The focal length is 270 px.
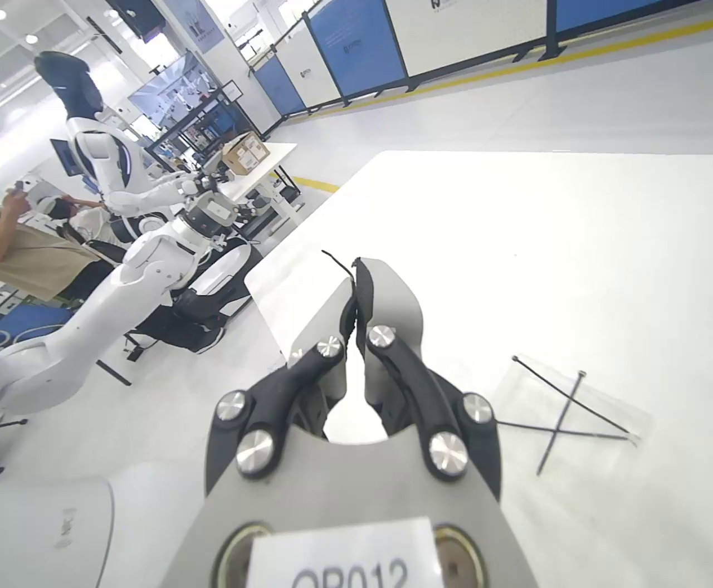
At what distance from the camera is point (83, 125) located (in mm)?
1140

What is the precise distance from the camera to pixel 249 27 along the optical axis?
4.447 meters

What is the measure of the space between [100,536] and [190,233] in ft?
1.408

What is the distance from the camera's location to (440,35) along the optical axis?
2213 mm

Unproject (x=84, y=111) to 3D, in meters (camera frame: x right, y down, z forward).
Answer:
(-1.356, -0.831, 1.202)

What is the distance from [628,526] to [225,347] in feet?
6.374

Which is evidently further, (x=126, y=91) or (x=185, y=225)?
(x=126, y=91)

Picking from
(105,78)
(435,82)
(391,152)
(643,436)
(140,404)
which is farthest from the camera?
(105,78)

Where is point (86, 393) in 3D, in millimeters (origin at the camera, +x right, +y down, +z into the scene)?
(-2748, 1123, 2449)

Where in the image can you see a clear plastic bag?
(629,412)

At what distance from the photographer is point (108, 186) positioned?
47.02 inches

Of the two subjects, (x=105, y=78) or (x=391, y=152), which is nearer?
(x=391, y=152)

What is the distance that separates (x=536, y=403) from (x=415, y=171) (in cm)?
54.1

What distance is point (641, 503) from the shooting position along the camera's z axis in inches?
7.30

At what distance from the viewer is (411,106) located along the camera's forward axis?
2.460 metres

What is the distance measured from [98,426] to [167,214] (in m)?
1.883

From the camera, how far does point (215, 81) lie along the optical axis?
176.60 inches

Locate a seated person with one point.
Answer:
(33,245)

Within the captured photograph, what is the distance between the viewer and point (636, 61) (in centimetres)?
135.2
